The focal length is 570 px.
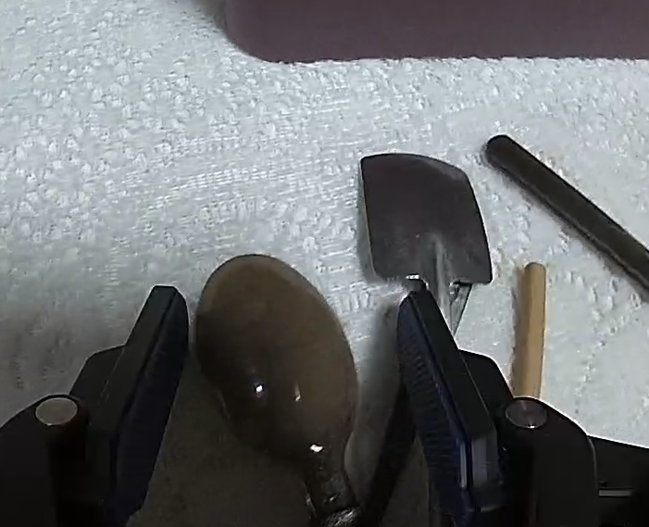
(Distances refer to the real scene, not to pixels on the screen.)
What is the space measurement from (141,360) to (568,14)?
0.16 meters

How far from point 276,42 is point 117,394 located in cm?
11.0

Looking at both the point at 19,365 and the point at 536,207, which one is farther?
the point at 536,207

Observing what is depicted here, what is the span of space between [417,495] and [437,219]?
6.8 cm

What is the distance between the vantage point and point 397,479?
0.12 meters

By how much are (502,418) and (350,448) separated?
4.5 centimetres

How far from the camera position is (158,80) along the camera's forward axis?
5.95 inches

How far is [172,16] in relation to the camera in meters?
0.16

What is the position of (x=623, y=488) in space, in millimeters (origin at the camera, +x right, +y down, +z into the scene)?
(45, 36, 74)

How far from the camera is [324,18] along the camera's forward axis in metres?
0.15

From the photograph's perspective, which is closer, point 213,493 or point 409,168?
point 213,493

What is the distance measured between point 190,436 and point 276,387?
2.5cm

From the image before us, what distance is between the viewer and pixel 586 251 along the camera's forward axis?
0.15m

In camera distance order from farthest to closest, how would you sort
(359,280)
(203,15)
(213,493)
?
(203,15), (359,280), (213,493)

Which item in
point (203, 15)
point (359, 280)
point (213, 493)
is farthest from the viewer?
point (203, 15)

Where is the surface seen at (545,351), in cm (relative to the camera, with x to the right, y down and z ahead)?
(5.6, 2.4, 13.7)

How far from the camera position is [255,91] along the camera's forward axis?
154mm

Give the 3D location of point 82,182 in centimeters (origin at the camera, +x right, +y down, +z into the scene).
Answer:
(-6.1, -1.9, 13.5)

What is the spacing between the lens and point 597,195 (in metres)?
0.16

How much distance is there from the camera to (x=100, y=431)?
0.256 ft

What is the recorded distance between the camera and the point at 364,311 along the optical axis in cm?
13.4

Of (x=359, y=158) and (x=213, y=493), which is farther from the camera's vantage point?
(x=359, y=158)

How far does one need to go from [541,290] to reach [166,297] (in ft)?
0.30
